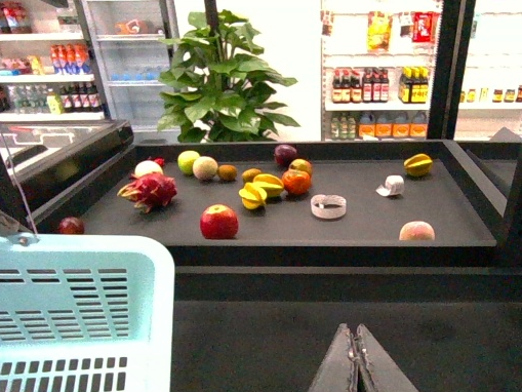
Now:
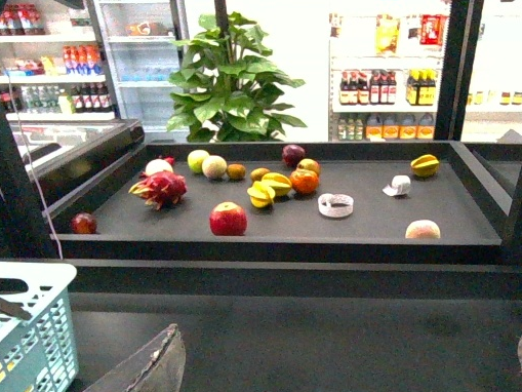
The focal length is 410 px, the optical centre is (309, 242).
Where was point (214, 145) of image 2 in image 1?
[205, 145]
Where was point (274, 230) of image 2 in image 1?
[266, 233]
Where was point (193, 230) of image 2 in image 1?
[183, 233]
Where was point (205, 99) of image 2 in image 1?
[196, 98]
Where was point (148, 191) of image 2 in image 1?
[137, 193]
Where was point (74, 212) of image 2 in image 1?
[60, 217]
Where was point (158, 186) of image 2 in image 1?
[147, 188]
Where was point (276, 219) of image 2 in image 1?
[268, 221]
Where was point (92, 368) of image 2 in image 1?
hidden
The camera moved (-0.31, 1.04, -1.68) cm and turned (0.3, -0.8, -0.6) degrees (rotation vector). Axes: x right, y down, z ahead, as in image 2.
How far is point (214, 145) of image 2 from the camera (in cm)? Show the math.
In image 1: (205, 145)
Lens distortion: small
Corrected for the turn = (205, 145) rotated by (-0.3, 0.8, 0.6) degrees = (212, 147)
Shift in x = 212 - 214 = -2 px, too small to triangulate
Estimated depth ~ 151.6 cm
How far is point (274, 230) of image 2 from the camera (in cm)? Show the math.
In image 1: (266, 233)
Lens distortion: small
Corrected for the turn = (266, 233) rotated by (-0.3, 0.8, 0.6) degrees = (272, 235)
Shift in y = 235 - 230 = 5 px, too small to triangulate
Estimated depth ~ 106.1 cm
